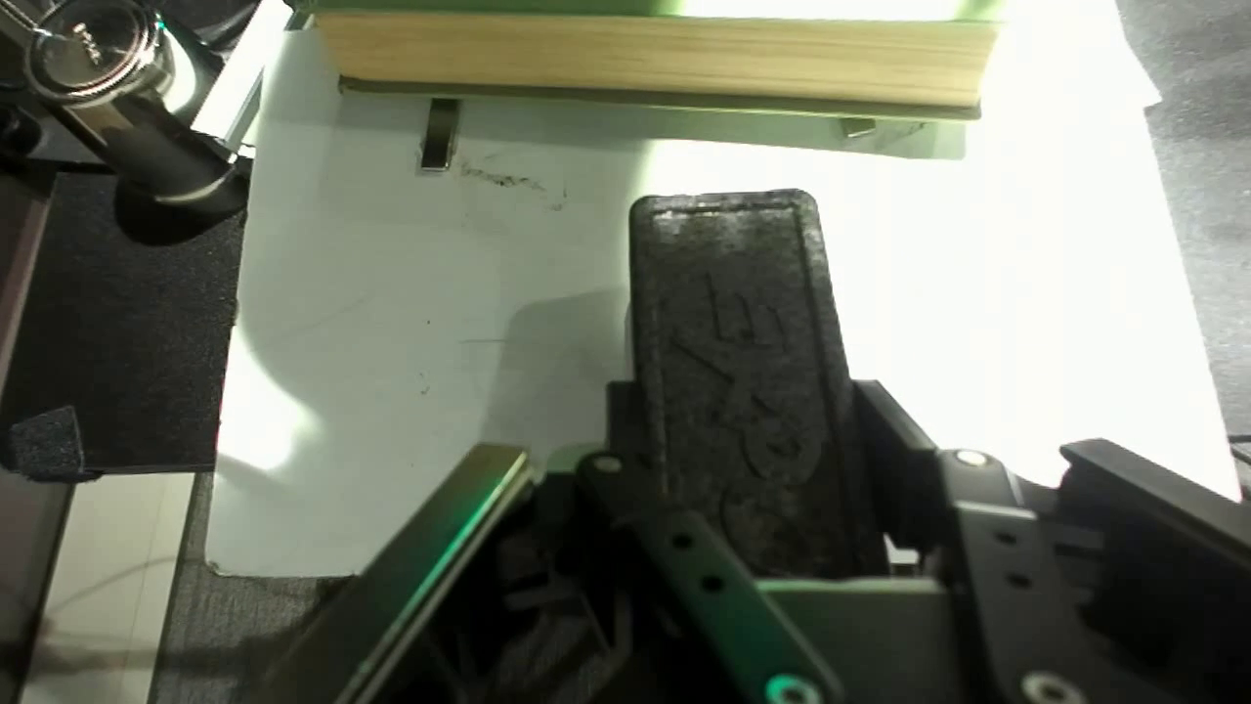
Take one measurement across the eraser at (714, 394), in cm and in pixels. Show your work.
Actual size ≈ 4.5 cm
Endpoints: (643, 409), (847, 368)
Size in pixels = sqrt((847 - 643)^2 + (409 - 368)^2) = 208 px
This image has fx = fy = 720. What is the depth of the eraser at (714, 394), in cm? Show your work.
Distance = focal length * actual size / size in pixels = 720 * 4.5 / 208 = 15.6 cm
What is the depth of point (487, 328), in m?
0.23
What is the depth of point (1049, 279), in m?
0.21
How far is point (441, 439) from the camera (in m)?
0.22
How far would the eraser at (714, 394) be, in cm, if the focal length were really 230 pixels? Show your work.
Distance = focal length * actual size / size in pixels = 230 * 4.5 / 208 = 5.0 cm
